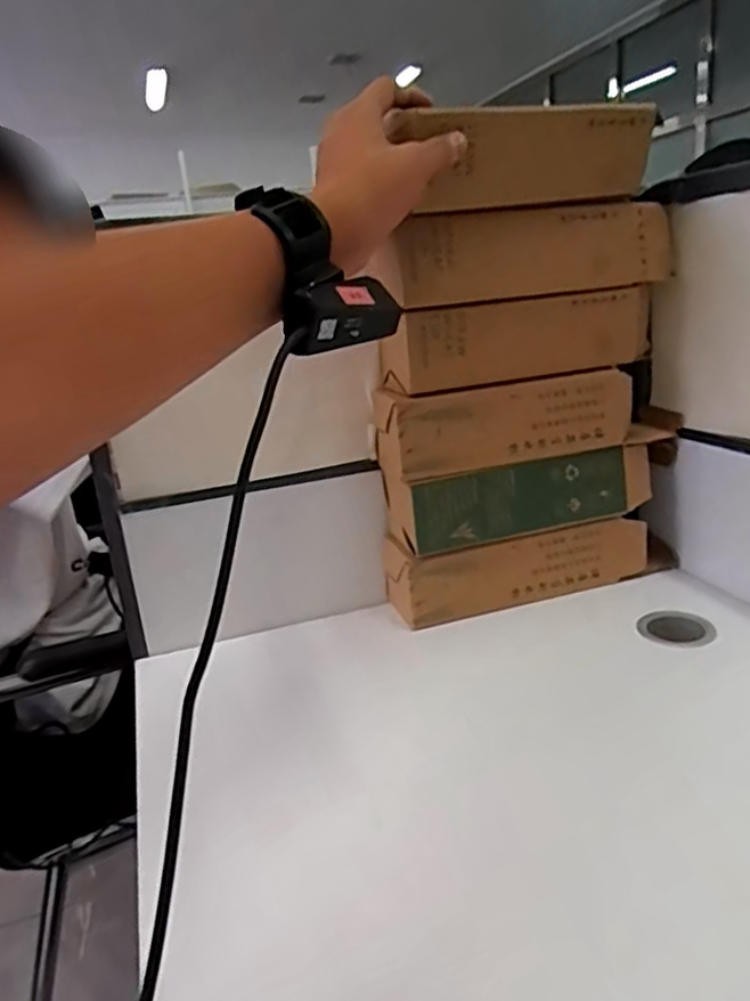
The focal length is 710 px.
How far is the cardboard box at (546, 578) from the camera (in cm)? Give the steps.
Edge pixels: (385, 582), (674, 564)
Actual size ≈ 26.8 cm
Apparent size = sqrt((674 - 385)^2 + (582 - 564)^2) = 290 px
Distance = focal length * actual size / apparent size = 710 * 26.8 / 290 = 65.6 cm
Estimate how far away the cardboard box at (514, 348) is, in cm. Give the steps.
Edge pixels: (379, 358), (648, 327)
Actual size ≈ 23.0 cm
Apparent size = sqrt((648 - 379)^2 + (358 - 327)^2) = 271 px
Distance = focal length * actual size / apparent size = 710 * 23.0 / 271 = 60.3 cm
